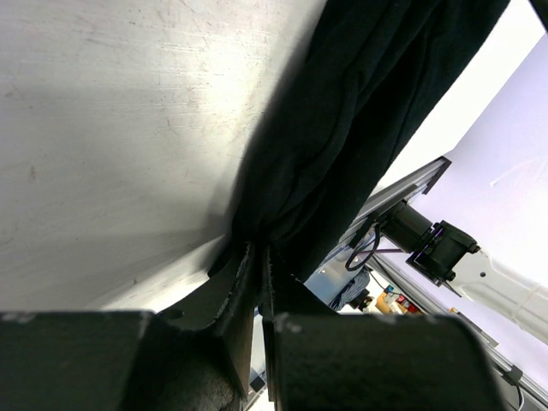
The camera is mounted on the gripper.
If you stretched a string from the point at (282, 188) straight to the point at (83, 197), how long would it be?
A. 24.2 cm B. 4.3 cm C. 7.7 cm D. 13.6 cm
C
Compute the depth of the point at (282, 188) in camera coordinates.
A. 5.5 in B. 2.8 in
A
